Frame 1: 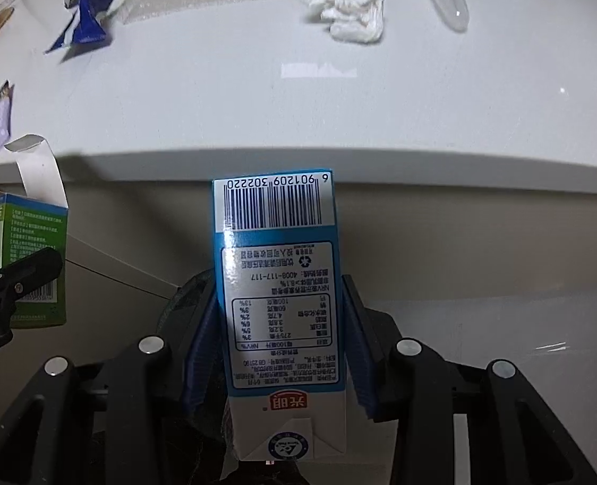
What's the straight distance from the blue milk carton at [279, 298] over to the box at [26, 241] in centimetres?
14.9

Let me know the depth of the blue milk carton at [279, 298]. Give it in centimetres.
10.7

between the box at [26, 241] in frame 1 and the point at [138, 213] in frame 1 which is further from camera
point at [138, 213] in frame 1

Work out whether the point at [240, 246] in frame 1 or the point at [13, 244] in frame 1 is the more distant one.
point at [13, 244] in frame 1

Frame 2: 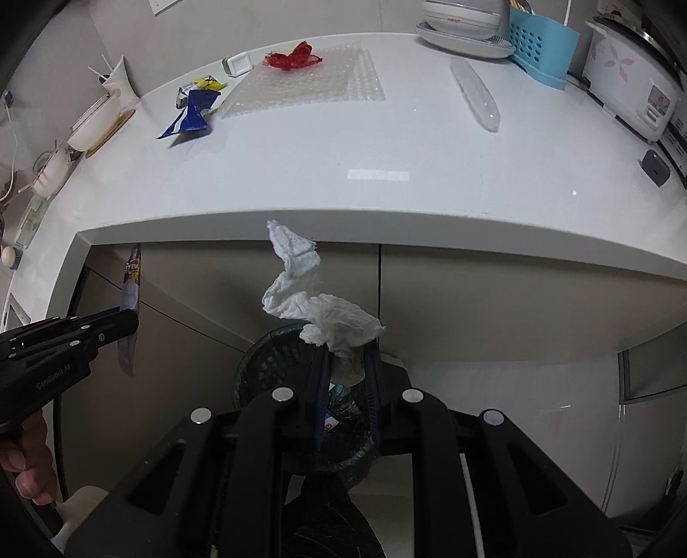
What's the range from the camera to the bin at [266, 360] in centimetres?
49.1

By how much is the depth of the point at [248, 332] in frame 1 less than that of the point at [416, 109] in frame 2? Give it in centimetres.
10.5

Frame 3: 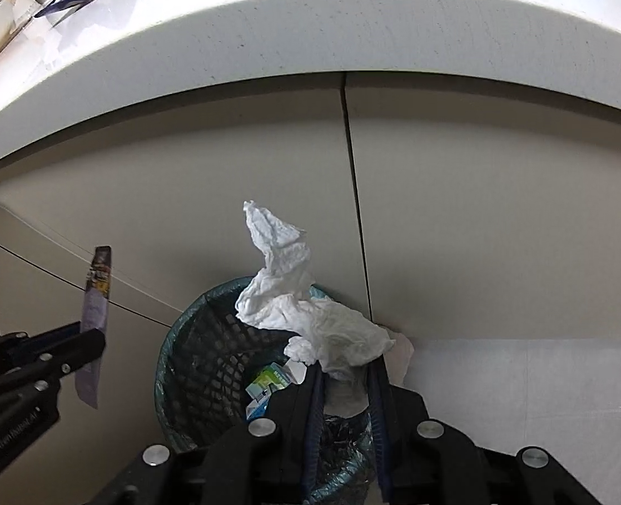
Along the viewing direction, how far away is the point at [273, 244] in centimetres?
11.1

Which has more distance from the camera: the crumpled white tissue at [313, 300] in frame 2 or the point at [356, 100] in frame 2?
point at [356, 100] in frame 2

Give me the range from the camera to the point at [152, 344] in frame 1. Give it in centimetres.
7.5

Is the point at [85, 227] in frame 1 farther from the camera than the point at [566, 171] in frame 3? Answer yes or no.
Yes

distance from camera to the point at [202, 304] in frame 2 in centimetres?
49.5

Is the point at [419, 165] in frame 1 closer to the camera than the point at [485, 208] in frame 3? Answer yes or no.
Yes

